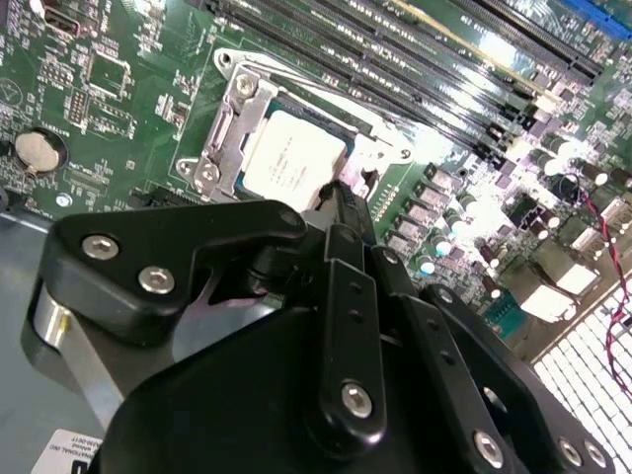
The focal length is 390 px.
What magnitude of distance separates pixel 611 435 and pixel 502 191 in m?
0.120

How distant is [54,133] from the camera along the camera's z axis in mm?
190

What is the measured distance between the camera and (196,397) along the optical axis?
0.062 meters

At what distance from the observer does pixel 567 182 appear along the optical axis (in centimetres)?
19.1

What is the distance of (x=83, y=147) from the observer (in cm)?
19.4

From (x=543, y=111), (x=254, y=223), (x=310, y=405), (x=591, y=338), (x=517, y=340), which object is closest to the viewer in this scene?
(x=310, y=405)

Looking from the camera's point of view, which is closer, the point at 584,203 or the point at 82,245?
the point at 82,245

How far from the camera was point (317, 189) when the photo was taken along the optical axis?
0.196m

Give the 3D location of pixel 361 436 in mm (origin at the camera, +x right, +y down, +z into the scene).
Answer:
(7, 31, 60)

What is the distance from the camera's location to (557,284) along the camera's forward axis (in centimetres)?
20.2

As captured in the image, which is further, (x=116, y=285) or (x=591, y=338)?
(x=591, y=338)

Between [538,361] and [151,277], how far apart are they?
0.218 metres

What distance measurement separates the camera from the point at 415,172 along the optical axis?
0.656 feet

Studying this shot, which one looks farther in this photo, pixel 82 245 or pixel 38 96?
pixel 38 96

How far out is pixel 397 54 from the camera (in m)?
0.170

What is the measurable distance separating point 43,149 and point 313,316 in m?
0.175

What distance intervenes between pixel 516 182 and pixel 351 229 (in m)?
0.120

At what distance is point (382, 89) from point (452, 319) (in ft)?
0.367

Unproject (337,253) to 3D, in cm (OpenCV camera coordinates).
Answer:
(0.6, 0.6, 11.4)

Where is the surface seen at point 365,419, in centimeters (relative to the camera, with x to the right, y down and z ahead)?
(0.8, 3.0, 6.2)

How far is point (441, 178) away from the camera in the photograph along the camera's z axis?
194 millimetres

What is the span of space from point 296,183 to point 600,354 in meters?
0.168

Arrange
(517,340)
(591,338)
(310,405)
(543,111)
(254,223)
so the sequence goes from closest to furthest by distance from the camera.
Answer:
(310,405)
(254,223)
(543,111)
(591,338)
(517,340)
